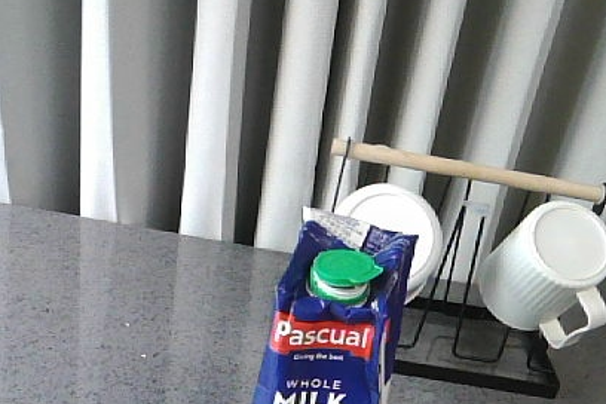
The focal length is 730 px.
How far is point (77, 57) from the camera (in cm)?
75.6
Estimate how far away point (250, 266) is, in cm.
76.7
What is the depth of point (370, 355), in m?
0.360
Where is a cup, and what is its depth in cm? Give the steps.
Location: (548, 265)
Opposite edges: (512, 231), (603, 323)
Size in pixels = sqrt((603 - 512)^2 + (323 - 231)^2) = 129 px
True size: about 10.1 cm
Distance = focal length * true size / size in pixels = 730 * 10.1 / 129 = 57.2 cm
